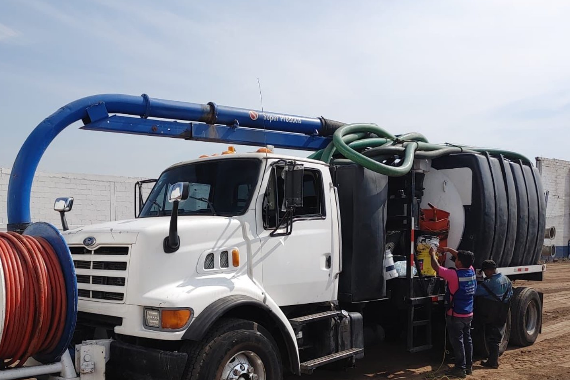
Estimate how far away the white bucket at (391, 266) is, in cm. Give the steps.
Edge pixels: (385, 249), (394, 278)
Physical span ≈ 38.7 cm
Span in pixels = √((394 - 385)² + (278 - 249)²) = 30 px
Focal length ≈ 580 px
Distance = focal length · physical span / span in pixels = 580 · 38.7 / 30 = 748.2 cm
